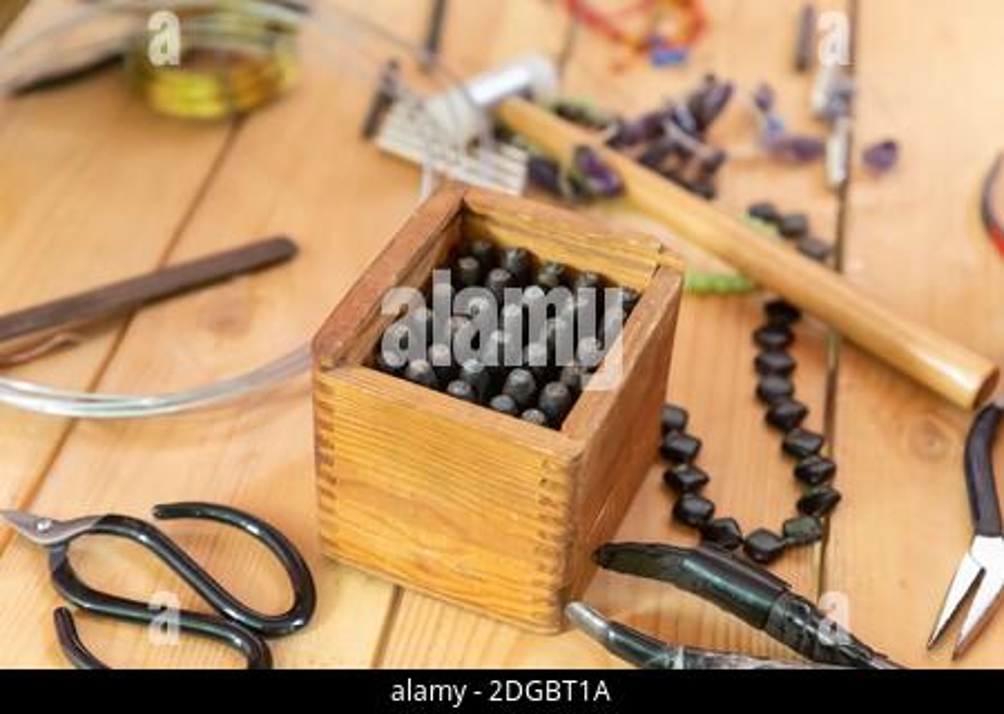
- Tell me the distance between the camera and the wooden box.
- ~64.0 centimetres.
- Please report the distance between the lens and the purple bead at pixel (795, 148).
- ~85.9 centimetres.
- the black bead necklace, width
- ~5.4 centimetres.
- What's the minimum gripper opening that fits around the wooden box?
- ~9.6 centimetres.
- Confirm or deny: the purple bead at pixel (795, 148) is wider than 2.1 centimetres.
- No.
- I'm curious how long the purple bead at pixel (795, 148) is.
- ~2.1 centimetres.
